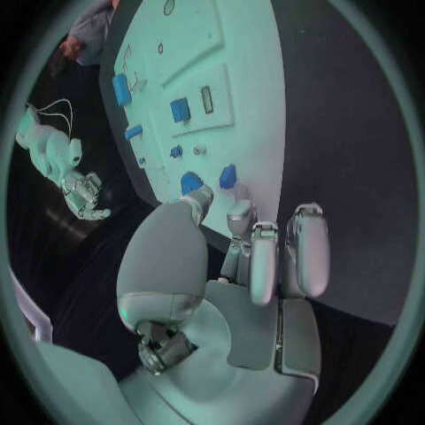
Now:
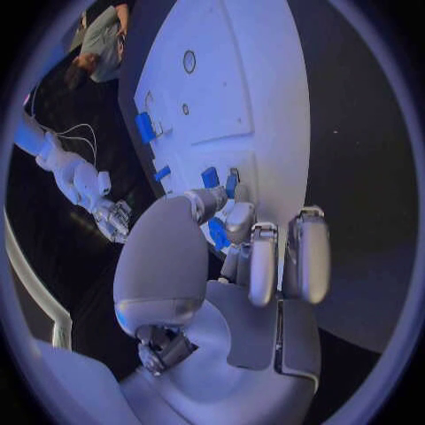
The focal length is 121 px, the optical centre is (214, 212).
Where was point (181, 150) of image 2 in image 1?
[154, 98]
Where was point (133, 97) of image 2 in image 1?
[113, 66]
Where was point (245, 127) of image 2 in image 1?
[217, 41]
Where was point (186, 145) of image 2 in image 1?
[158, 90]
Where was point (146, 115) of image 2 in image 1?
[123, 76]
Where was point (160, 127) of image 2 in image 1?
[135, 76]
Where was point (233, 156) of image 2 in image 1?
[205, 76]
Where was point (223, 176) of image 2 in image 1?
[194, 105]
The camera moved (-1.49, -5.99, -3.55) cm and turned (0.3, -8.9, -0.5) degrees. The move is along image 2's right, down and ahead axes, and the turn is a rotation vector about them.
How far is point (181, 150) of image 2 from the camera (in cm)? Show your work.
Match in image 1: (154, 98)
Lens distortion: too large to triangulate
Estimated depth ≈ 19.8 cm
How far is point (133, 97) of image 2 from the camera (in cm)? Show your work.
Match in image 1: (113, 66)
Lens distortion: too large to triangulate
Estimated depth ≈ 23.6 cm
